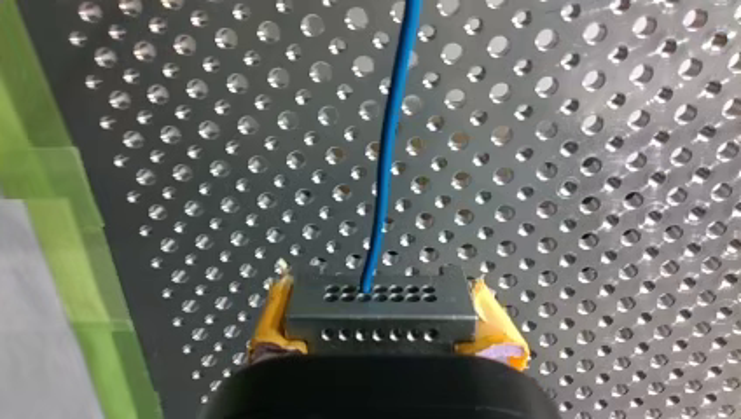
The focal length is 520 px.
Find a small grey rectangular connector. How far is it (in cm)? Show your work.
Position in the image: (413, 318)
Edge pixels: (287, 315), (472, 309)
Apparent span = sqrt((472 - 287)**2 + (315 - 309)**2) = 185 px
Real span ~ 4.0 cm
Depth = focal length * real span / apparent span = 520 * 4.0 / 185 = 11.2 cm
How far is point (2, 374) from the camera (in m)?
0.353
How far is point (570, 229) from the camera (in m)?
0.266
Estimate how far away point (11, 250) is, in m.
0.301
